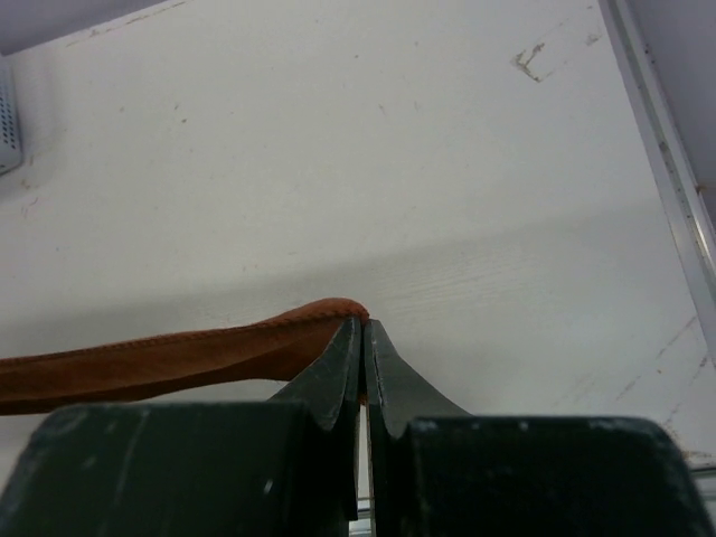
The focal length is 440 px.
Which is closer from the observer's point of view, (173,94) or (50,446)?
(50,446)

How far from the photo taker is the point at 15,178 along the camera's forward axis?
0.641 meters

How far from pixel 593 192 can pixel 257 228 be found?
1.247 feet

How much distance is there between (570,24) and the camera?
49.9 cm

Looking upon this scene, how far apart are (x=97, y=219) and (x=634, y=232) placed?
0.657m

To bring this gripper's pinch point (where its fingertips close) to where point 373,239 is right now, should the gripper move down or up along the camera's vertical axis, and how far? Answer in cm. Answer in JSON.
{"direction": "up", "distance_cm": 5.8}

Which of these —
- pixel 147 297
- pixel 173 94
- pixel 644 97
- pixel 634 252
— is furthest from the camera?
pixel 173 94

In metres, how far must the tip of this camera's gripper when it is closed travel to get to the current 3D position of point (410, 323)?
0.331

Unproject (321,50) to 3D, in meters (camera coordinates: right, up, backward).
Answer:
(-0.059, 0.290, -0.564)

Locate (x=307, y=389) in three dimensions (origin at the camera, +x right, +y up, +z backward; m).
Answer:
(-0.012, -0.022, -0.086)

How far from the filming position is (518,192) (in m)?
0.476

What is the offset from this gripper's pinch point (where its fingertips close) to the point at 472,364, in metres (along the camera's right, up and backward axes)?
(0.110, -0.074, -0.304)

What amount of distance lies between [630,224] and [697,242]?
67mm

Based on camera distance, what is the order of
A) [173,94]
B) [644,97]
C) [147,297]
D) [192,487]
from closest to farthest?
1. [192,487]
2. [644,97]
3. [147,297]
4. [173,94]

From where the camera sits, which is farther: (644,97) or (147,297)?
(147,297)

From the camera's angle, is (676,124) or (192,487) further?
(676,124)

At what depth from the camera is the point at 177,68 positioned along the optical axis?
0.612 m

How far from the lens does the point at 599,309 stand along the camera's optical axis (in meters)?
0.437

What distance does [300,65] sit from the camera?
22.34 inches

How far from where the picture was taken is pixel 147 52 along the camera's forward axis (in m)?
0.630

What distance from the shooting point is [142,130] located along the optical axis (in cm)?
60.5

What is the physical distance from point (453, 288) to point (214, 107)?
0.397 m

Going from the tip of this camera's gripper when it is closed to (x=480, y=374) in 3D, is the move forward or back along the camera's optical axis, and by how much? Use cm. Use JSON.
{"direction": "forward", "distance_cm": 30.1}

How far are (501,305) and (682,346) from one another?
0.560 feet

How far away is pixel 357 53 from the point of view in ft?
1.812

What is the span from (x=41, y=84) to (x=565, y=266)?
78.6 centimetres

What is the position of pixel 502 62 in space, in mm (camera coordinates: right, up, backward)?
(158, 248, -508)
